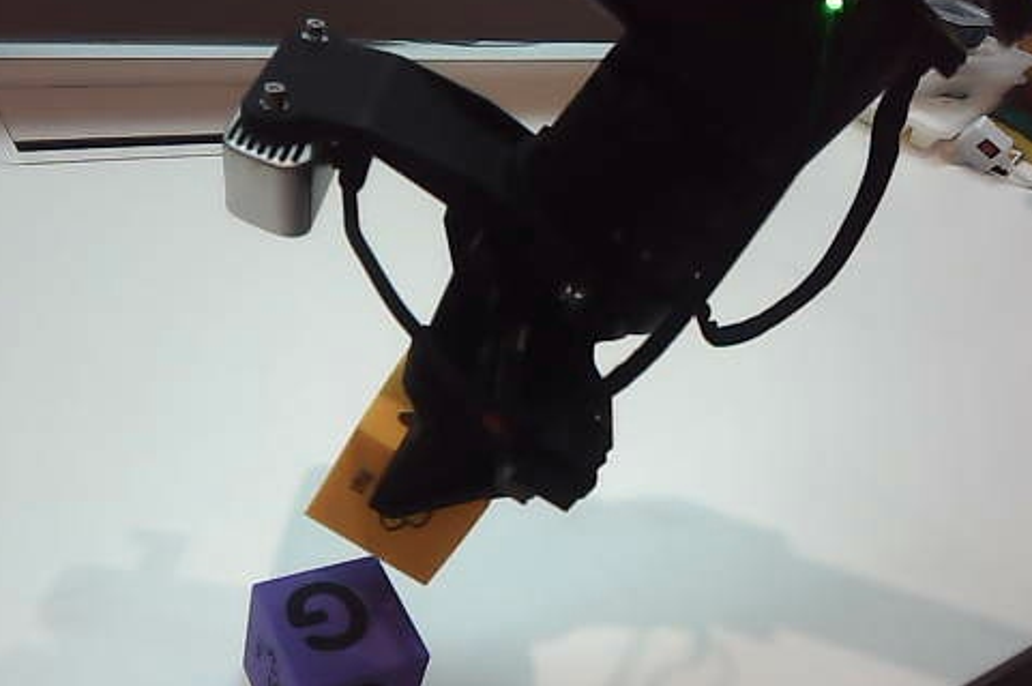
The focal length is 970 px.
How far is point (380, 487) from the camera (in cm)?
31.7
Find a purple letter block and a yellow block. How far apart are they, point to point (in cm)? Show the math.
Purple letter block: at (333, 648), depth: about 34.3 cm
Yellow block: at (415, 545), depth: about 33.5 cm
Difference across the image: about 4.7 cm
Depth difference = 34.3 - 33.5 = 0.8 cm
Straight-line distance = sqrt(difference across the image^2 + depth difference^2) = sqrt(4.7^2 + 0.8^2) = 4.8 cm
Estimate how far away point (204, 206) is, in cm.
62.9
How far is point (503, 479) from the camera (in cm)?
28.5
